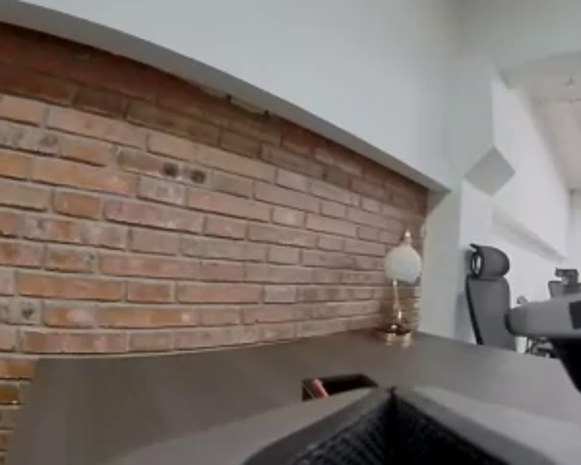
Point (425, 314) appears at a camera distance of 123.0 cm.
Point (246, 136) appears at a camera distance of 83.6 cm.
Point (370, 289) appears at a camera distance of 109.0 cm.
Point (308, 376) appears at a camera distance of 61.1 cm.
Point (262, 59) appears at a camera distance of 70.7 cm.
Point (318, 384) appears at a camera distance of 32.9 cm.
